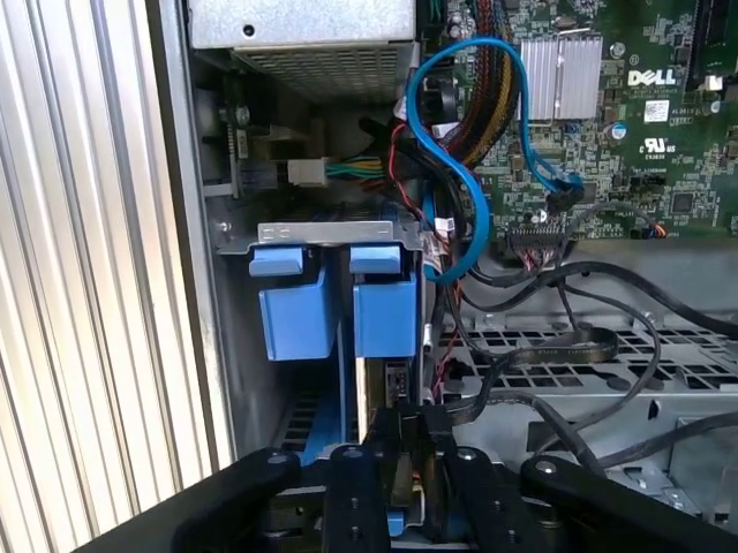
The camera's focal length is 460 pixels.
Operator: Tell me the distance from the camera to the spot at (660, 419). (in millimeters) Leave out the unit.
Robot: 221
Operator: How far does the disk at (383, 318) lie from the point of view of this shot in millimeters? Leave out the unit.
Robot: 154
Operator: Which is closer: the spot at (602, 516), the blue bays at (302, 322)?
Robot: spot at (602, 516)
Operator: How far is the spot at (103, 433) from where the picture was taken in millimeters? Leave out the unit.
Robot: 356
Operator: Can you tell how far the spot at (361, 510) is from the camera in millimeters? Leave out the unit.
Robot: 82
